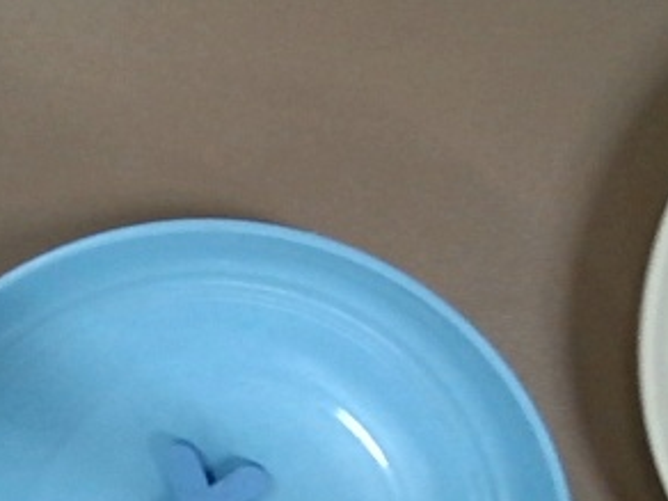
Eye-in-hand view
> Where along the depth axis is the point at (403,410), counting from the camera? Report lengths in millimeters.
248 mm
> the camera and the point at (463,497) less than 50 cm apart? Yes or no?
yes
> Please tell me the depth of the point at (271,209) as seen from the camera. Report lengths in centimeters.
24.8 cm
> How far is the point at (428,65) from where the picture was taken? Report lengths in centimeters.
25.3 cm
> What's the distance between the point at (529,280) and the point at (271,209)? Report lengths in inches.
3.0 in
